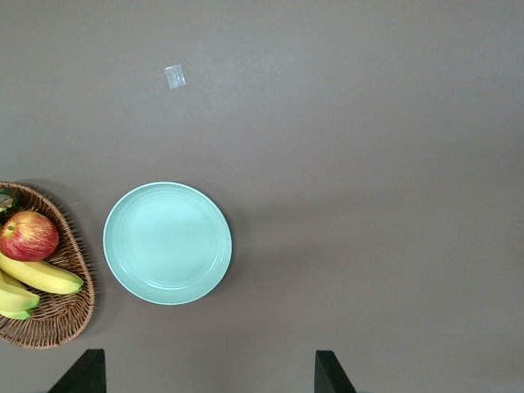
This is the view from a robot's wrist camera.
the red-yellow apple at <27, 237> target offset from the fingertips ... 28.0 cm to the left, 1.3 cm up, 33.4 cm forward
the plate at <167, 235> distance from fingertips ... 41.1 cm
